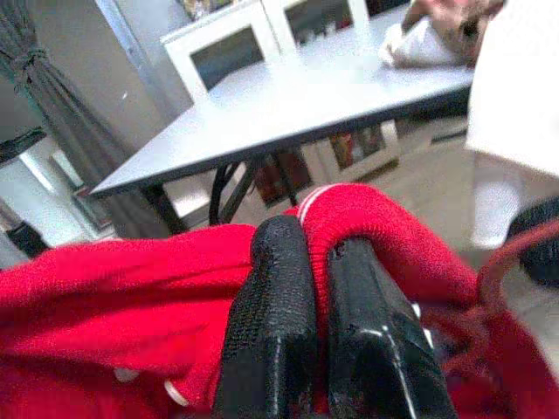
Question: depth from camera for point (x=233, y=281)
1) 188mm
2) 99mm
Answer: 2

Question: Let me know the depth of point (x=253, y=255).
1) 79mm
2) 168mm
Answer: 1

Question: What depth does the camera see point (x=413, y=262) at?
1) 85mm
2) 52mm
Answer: 1

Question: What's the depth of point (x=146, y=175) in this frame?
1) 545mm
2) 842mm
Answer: 1

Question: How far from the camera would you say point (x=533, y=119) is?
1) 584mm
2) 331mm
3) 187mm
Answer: 2

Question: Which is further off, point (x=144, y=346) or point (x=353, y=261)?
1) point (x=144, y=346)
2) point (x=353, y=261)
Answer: 1

